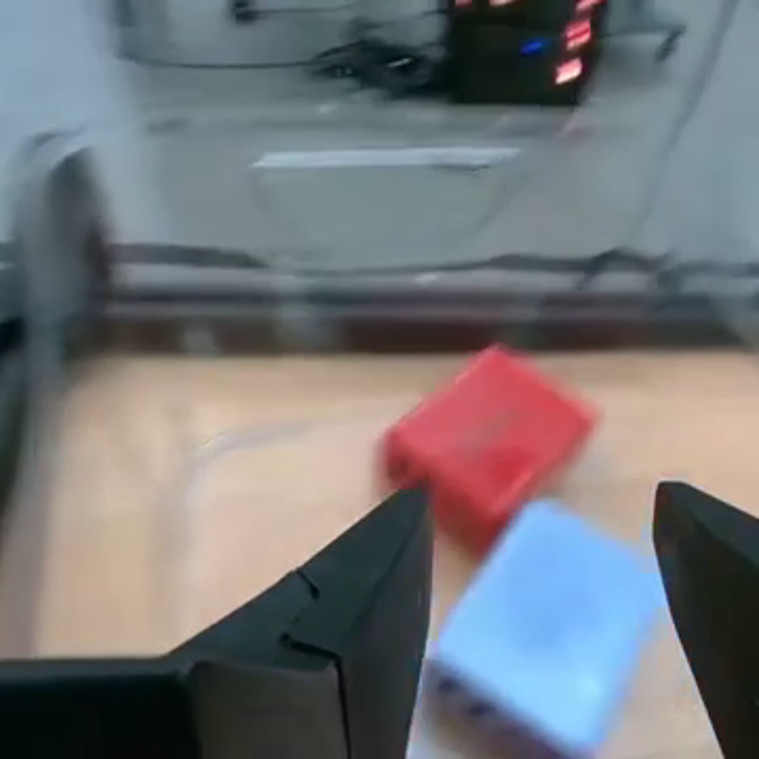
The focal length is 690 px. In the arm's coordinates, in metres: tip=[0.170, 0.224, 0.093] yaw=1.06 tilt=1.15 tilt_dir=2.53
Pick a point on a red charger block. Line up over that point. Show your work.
Red charger block: at (488, 439)
Spot straight below the gripper: (448, 699)
Offset right in the picture ~ 0.008 m
Offset up in the picture ~ 0.076 m
Picture right, in the arm's axes = (cos(yaw), sin(yaw)) = (cos(1.06), sin(1.06)) = (0.489, 0.872)
Picture up, in the arm's axes = (-sin(yaw), cos(yaw)) = (-0.872, 0.489)
Move = offset right * picture right + offset up * picture up = 0.008 * (0.489, 0.872) + 0.076 * (-0.872, 0.489) = (-0.062, 0.044) m
New position = tip + move = (0.170, 0.224) + (-0.062, 0.044) = (0.108, 0.268) m
Distance to move = sqrt((-0.062)**2 + 0.044**2) = 0.076 m
Already lined up (within 0.02 m)? 0.076 >= 0.02, so no
